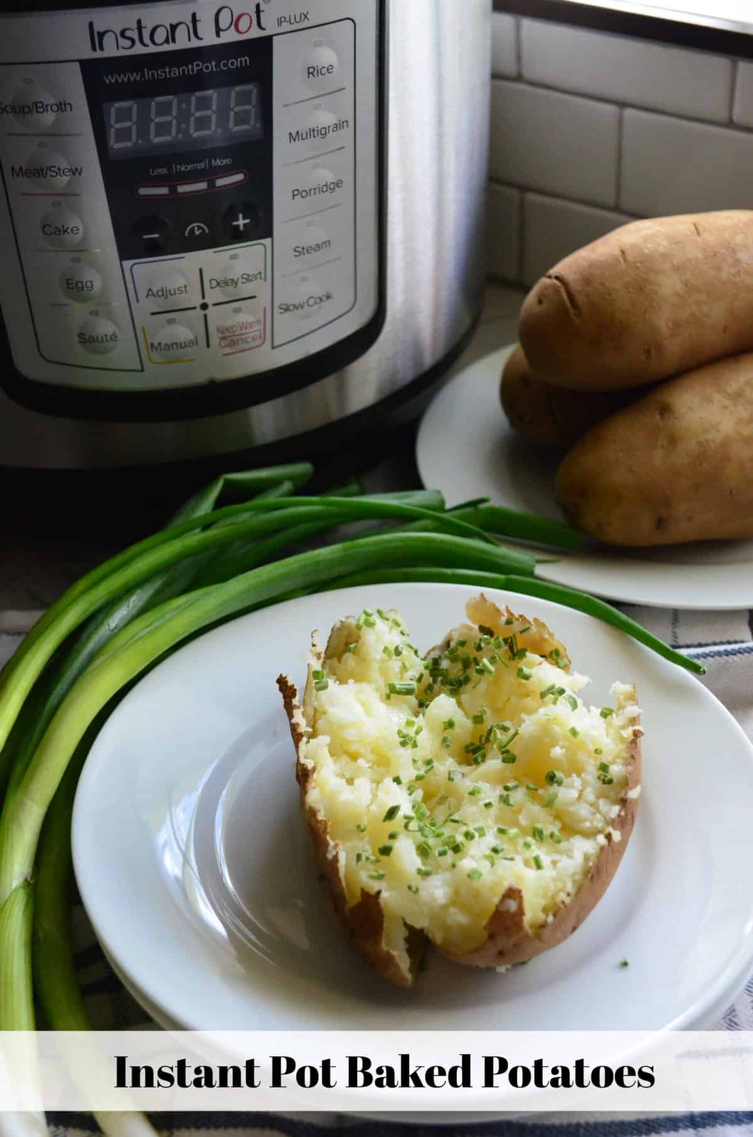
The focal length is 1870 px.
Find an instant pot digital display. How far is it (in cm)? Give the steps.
Position in the image: (183, 120)
Endpoints: (107, 131), (261, 109)
Size in the image = sqrt((261 - 107)^2 + (131 - 109)^2) = 156 px
Real size ≈ 5.7 cm
Depth = focal length * real size / size in the image = 1870 * 5.7 / 156 = 68.3 cm
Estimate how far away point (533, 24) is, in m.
0.954
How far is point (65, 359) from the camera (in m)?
0.735
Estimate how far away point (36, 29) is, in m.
0.655
